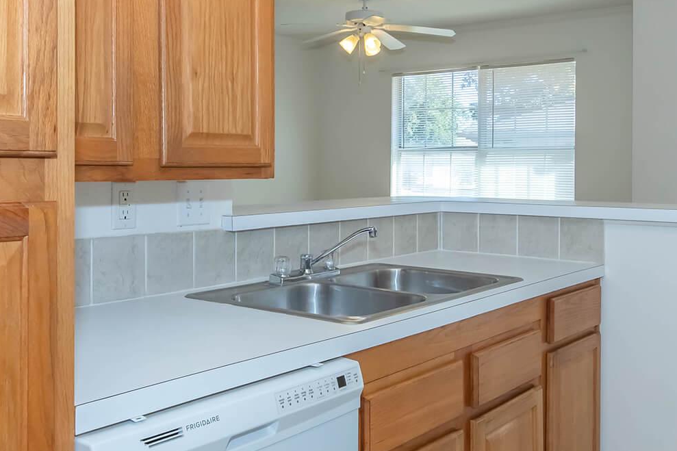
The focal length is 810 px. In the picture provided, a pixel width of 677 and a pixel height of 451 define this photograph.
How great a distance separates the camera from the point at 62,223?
108 cm

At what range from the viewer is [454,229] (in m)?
3.33

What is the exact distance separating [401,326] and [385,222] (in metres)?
1.08

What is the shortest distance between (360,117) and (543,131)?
1971mm

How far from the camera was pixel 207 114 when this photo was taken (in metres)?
1.80

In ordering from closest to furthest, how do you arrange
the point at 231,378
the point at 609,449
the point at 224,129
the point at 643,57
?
the point at 231,378 < the point at 224,129 < the point at 609,449 < the point at 643,57

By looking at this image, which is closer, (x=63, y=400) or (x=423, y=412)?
(x=63, y=400)

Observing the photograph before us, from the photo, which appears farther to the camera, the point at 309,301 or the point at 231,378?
the point at 309,301

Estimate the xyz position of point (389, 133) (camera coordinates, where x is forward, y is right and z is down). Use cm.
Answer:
(801, 50, -92)

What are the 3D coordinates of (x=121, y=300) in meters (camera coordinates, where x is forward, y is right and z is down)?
(2.14, -0.57, 0.19)

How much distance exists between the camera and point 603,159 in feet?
22.1

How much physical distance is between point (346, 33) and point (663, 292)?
3120 millimetres

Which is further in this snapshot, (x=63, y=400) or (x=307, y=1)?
(x=307, y=1)

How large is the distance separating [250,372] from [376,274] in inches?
48.6

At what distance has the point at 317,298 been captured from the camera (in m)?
2.55

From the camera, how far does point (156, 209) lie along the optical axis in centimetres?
219

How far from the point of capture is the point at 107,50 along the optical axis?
157 cm

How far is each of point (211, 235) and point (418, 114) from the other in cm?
573

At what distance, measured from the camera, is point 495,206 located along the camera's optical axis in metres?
3.21

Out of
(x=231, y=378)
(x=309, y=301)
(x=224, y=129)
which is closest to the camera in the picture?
(x=231, y=378)

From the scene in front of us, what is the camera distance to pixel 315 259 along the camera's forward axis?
2620mm

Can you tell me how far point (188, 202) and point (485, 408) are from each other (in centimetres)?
101

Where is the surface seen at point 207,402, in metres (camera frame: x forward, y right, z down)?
(1.47, -0.24, 0.31)
